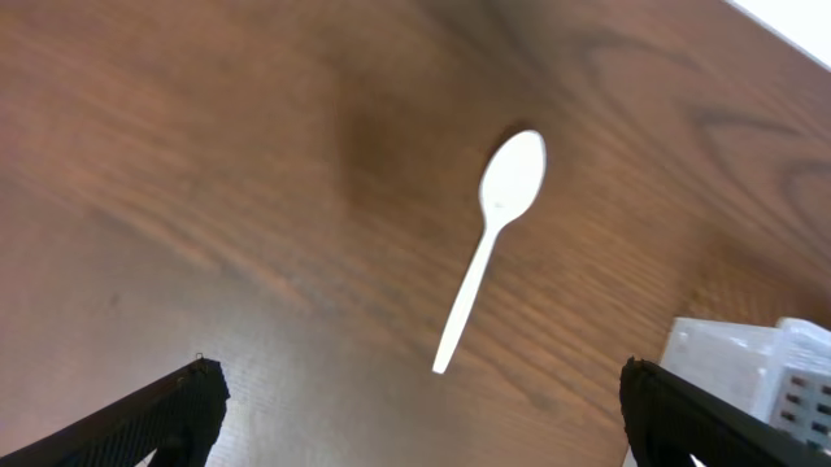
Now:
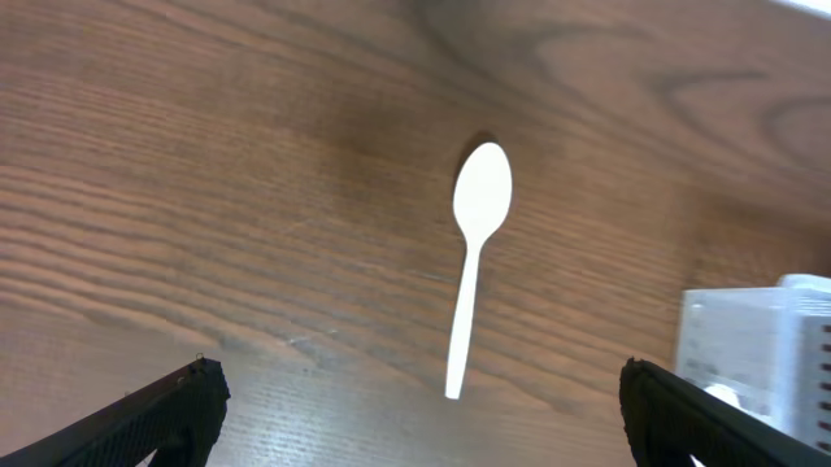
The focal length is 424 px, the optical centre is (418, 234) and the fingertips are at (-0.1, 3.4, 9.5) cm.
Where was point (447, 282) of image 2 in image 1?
[458, 259]
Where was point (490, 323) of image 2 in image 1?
[489, 308]
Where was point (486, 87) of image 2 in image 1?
[537, 79]
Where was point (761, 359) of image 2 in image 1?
[741, 394]
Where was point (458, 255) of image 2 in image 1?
[474, 235]
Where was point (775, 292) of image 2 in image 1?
[769, 333]
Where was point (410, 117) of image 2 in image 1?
[458, 89]
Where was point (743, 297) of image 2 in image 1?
[733, 333]
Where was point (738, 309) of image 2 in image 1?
[725, 344]
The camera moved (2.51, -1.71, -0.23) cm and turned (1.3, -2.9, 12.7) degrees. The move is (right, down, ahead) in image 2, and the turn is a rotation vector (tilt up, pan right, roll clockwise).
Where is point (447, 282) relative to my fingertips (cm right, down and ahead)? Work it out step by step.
Match in image 1: (458, 259)
Lens distortion: small
Without the rotation = (458, 259) rotated by (-1.3, 2.9, -12.7) degrees = (485, 257)
Disparity in x = 485 - 447 = 38 px
Pixels from centre = 485 - 418 = 67 px
Depth = (focal length * move right - pixels from centre * move ahead) / disparity = (424 * 2.51 - 67 * (-0.23)) / 38 = (1064.24 - (-15.41)) / 38 = 1079.65 / 38 = 28.4 cm
Right of the camera = (x - centre x) * depth / focal length = (447 - 418) * 28.4 / 424 = 1.9 cm
Down from the camera = (y - centre y) * depth / focal length = (282 - 234) * 28.4 / 424 = 3.2 cm
From the fingertips = (right, down, depth) - fingertips = (1.9, 3.2, 28.4) - (-0.1, 3.4, 9.5) = (2.0, -0.2, 18.9) cm
Between the fingers? no
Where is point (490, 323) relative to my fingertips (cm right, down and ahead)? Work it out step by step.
Match in image 1: (489, 308)
Lens distortion: small
Without the rotation = (489, 308) rotated by (-1.3, 2.9, -12.7) degrees = (527, 299)
Disparity in x = 527 - 490 = 37 px
Pixels from centre = 527 - 418 = 109 px
Depth = (focal length * move right - pixels from centre * move ahead) / disparity = (424 * 2.51 - 109 * (-0.23)) / 37 = (1064.24 - (-25.07)) / 37 = 1089.31 / 37 = 29.4 cm
Right of the camera = (x - centre x) * depth / focal length = (490 - 418) * 29.4 / 424 = 5.0 cm
Down from the camera = (y - centre y) * depth / focal length = (323 - 234) * 29.4 / 424 = 6.2 cm
From the fingertips = (right, down, depth) - fingertips = (5.0, 6.2, 29.4) - (-0.1, 3.4, 9.5) = (5.1, 2.8, 19.9) cm
Between the fingers? no
